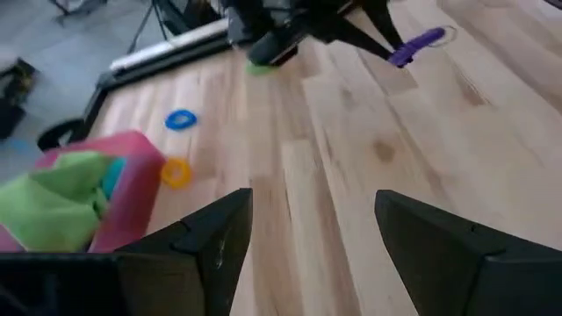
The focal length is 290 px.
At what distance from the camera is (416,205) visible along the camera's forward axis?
86 millimetres

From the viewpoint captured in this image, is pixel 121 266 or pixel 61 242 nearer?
pixel 121 266

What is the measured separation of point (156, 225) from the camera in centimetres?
36.6

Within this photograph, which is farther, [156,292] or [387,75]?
[387,75]

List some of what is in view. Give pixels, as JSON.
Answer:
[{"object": "yellow ring", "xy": [176, 172]}]

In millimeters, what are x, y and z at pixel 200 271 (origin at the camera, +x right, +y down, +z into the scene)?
(-19, 26, 66)

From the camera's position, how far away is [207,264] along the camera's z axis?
0.229 ft

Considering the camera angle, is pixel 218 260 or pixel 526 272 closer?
pixel 526 272

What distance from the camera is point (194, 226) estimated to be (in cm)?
7.2

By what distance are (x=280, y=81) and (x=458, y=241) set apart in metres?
0.43

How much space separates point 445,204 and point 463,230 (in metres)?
0.22

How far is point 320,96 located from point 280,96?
0.224 feet

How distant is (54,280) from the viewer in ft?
0.12

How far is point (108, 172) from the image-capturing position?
0.36 m

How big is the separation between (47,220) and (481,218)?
0.43 m

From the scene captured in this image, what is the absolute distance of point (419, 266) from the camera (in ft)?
0.27

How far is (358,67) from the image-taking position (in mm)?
422

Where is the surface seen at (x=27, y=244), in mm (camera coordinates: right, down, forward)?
(-266, 87, 292)
